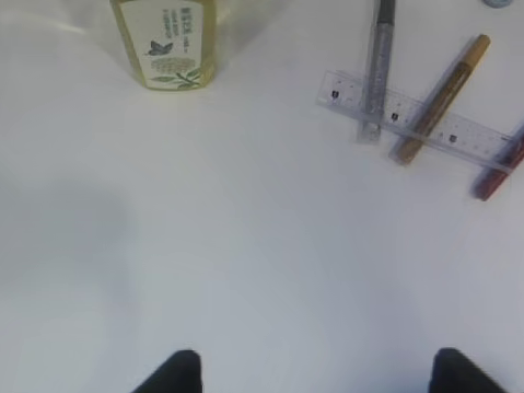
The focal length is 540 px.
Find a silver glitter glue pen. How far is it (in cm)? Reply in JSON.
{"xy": [375, 88], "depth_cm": 42.6}
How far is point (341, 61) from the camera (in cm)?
43.5
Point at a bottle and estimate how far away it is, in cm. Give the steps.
Position in the image: (166, 33)
Edge pixels: (125, 45), (213, 45)
Size in the image = 213 - 125 = 88 px
True size ≈ 5.5 cm
Depth = focal length × true size / size in the image = 540 × 5.5 / 88 = 33.8 cm
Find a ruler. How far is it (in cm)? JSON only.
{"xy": [457, 136], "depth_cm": 43.8}
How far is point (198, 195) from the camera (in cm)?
40.4
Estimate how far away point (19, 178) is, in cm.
38.3
